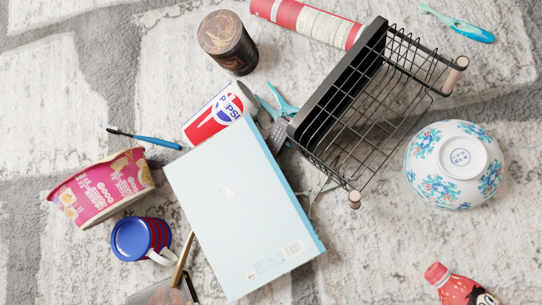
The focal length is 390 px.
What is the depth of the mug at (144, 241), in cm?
67.5
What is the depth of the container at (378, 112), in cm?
56.8
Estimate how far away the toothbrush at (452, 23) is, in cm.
64.1
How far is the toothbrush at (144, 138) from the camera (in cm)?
75.4
